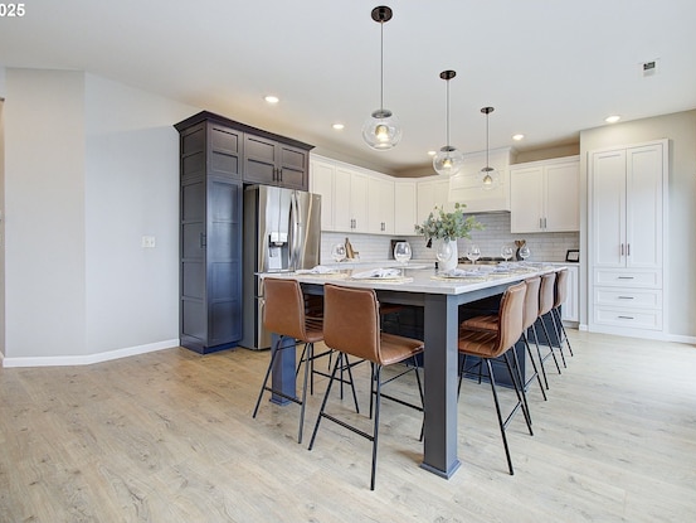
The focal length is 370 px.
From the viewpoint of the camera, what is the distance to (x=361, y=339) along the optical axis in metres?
1.74

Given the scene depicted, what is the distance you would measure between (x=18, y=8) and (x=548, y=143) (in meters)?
5.87

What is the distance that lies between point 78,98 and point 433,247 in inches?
215

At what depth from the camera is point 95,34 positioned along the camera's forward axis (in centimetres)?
290

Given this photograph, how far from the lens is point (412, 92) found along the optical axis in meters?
3.76

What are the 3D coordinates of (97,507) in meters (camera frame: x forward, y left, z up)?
(1.59, 1.03, -1.02)

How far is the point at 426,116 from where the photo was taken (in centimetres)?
444

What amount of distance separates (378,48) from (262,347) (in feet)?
10.0

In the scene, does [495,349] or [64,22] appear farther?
[64,22]

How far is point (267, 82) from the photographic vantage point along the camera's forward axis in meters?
3.62

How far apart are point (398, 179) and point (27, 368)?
5507mm

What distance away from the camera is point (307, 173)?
15.4ft

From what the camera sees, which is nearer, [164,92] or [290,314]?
[290,314]

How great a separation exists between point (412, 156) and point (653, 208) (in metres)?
3.56

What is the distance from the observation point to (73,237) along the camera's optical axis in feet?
11.7

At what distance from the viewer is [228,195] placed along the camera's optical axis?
399cm

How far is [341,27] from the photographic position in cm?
268

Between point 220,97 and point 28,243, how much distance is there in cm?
227

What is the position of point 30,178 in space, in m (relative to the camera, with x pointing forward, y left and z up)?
(3.54, 2.88, 0.76)

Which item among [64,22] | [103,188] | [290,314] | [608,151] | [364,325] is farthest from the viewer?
[608,151]

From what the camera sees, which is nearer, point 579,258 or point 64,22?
point 64,22

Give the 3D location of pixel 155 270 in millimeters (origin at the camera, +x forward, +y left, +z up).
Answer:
(4048, 2036, -93)

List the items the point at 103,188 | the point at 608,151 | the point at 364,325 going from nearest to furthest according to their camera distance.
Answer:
the point at 364,325, the point at 103,188, the point at 608,151
